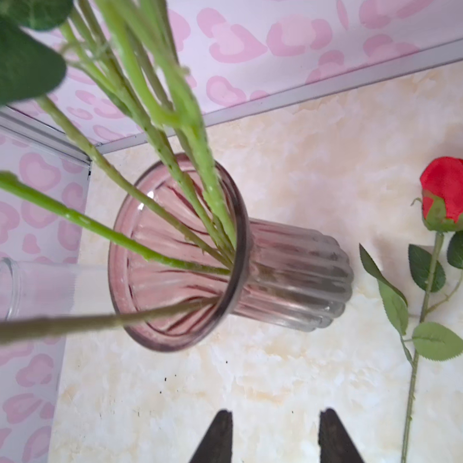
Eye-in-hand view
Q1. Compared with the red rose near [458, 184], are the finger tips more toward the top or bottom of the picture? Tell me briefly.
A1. The finger tips are closer to the bottom edge than the red rose near [458, 184].

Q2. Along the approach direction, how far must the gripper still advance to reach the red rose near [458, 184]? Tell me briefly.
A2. About 174 mm along the axis.

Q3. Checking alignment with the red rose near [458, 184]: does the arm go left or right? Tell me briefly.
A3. Right, that's it.

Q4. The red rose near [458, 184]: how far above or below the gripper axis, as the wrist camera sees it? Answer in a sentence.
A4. It's 33 mm up.

